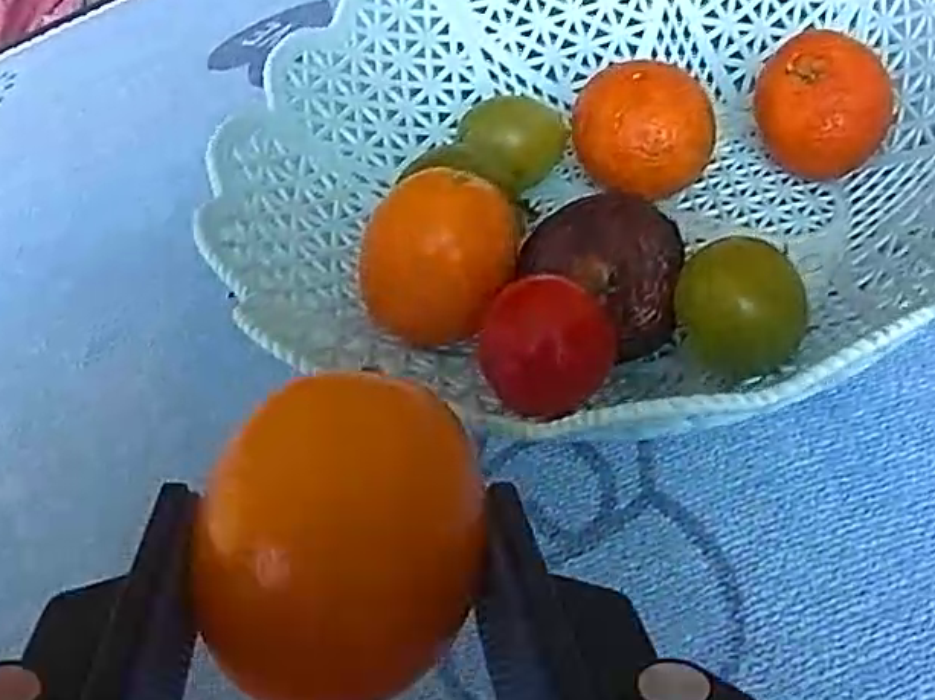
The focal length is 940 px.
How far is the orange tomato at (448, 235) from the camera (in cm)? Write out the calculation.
Physical span ≈ 4.1 cm
Endpoints: (387, 330), (484, 180)
Apparent span = √((484 − 387)² + (330 − 180)²) = 179 px
Distance from the camera = focal length × physical span / apparent span = 940 × 4.1 / 179 = 21.5 cm
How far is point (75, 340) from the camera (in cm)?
31.3
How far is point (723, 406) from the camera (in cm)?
13.3
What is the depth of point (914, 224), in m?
0.19
